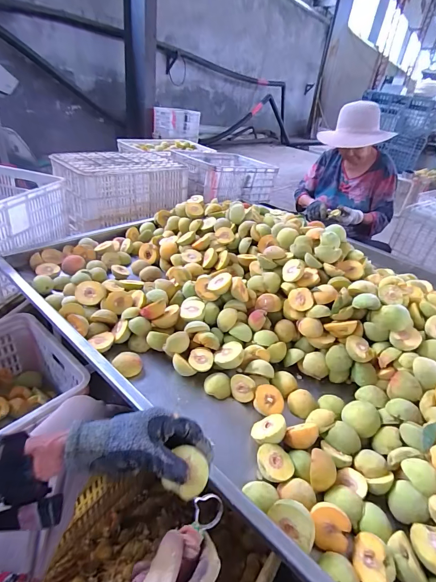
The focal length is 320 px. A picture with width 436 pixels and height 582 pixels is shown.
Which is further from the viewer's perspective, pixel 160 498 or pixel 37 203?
pixel 37 203

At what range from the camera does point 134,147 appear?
5.677 ft

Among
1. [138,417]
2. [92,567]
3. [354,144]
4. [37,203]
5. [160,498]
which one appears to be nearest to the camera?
[138,417]

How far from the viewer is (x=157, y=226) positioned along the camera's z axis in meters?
1.15

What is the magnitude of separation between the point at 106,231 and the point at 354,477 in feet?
3.11

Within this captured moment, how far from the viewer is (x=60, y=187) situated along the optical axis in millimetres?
1053

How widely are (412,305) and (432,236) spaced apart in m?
1.02

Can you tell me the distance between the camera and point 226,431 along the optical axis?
551 mm

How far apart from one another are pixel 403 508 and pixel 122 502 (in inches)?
22.90

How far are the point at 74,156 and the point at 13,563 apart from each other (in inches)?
51.51

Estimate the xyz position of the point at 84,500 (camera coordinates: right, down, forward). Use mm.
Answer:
(-250, 391, 603)

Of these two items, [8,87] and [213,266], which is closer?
[213,266]

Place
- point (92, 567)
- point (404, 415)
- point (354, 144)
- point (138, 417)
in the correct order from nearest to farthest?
point (138, 417) → point (404, 415) → point (92, 567) → point (354, 144)

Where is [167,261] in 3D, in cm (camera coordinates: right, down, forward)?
(-15.0, -8.8, 95.6)

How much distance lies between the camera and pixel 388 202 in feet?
4.84

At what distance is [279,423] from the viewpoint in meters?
0.54

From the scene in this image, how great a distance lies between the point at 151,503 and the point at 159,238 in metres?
0.72

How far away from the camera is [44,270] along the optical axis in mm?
842

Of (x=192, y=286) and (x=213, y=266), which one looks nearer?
(x=192, y=286)

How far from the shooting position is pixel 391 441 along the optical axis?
0.55 m

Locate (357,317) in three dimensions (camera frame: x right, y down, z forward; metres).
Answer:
(0.306, 0.059, 0.705)

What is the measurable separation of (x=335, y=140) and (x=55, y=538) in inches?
61.17

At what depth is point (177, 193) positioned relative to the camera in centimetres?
142.6
